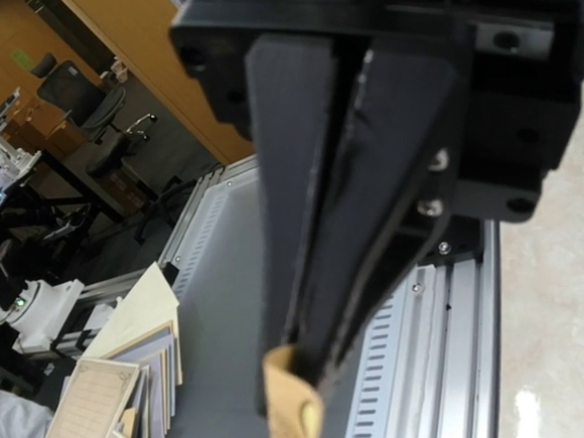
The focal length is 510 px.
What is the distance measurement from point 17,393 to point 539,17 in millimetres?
3401

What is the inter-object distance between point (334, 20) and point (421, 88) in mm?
26

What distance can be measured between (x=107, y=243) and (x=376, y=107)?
145.79 inches

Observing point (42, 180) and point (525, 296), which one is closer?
point (525, 296)

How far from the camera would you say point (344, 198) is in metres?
0.096

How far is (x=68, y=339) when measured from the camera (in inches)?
33.79

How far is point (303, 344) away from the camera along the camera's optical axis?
9.4cm

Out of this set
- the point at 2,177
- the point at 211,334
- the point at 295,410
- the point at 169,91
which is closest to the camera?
the point at 295,410

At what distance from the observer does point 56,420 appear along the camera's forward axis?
0.675m

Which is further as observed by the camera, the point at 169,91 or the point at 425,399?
the point at 169,91

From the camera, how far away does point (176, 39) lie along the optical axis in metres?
0.120

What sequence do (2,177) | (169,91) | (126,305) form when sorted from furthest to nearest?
(2,177) → (169,91) → (126,305)

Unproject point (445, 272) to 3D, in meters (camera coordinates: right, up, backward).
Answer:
(0.147, -0.051, -0.482)

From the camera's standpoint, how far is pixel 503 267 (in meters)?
0.443

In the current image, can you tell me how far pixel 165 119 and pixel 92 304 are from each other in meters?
4.011

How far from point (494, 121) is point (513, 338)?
32.6cm

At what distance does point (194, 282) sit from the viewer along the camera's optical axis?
2.506ft

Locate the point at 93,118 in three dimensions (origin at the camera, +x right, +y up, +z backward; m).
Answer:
(-2.026, 1.022, -4.977)

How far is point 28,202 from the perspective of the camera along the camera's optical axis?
3.441 meters

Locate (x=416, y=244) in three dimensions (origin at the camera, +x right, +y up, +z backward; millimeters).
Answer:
(32, -6, -129)

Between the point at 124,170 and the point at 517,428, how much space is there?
3.301 m

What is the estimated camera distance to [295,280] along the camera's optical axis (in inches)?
3.78

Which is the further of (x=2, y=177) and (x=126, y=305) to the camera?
(x=2, y=177)
